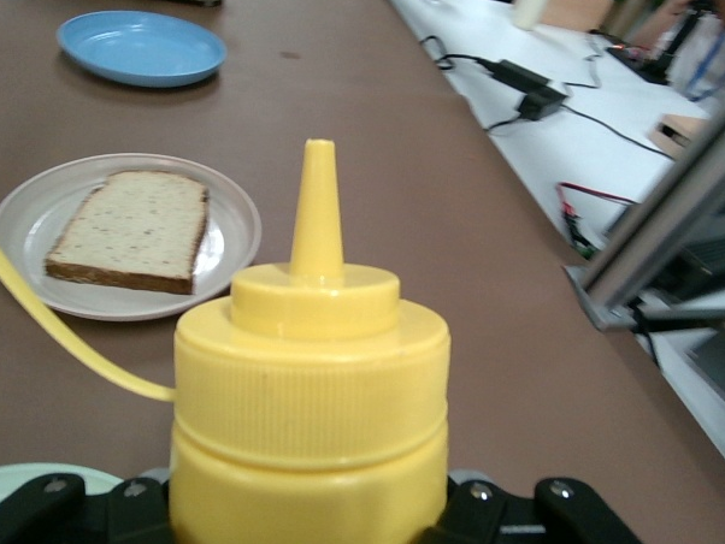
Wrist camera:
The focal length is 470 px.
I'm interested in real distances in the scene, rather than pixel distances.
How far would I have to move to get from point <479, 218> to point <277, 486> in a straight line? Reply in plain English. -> Best guess: 49.7 cm.
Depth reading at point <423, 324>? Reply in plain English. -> It's 10.6 cm away.
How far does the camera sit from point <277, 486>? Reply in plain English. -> Roughly 8.3 cm.
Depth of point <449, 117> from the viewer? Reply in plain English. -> Approximately 72.2 cm.
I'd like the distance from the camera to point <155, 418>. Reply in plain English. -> Approximately 29.5 cm.
